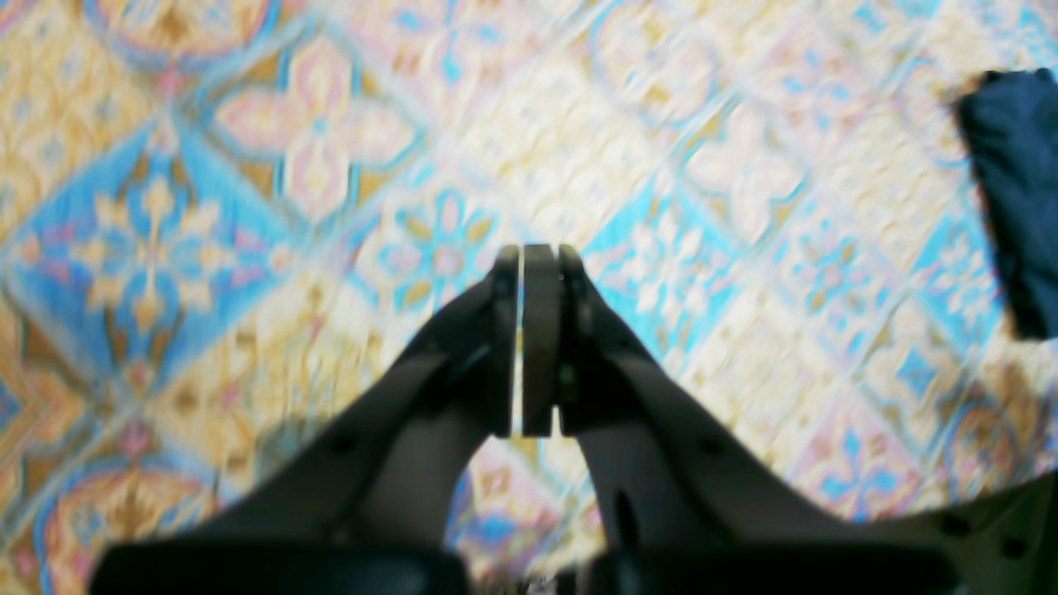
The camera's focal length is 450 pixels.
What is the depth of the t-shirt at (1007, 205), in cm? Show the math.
True size ≈ 18.6 cm
Edge pixels: (1007, 72), (1007, 304)
Size in the image = 304 - 72 = 232 px
Depth = focal length · true size / size in the image = 450 · 18.6 / 232 = 36.1 cm
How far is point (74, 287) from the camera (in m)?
0.179
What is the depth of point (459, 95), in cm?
23.2
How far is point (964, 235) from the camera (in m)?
0.334
